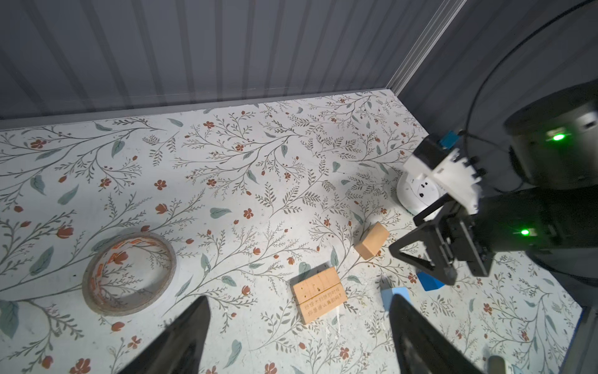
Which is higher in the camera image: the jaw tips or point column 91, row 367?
the jaw tips
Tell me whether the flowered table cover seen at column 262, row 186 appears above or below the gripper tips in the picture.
above
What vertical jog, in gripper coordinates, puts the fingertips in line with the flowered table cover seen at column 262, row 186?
down: 0.084 m
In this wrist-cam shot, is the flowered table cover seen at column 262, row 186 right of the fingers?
no
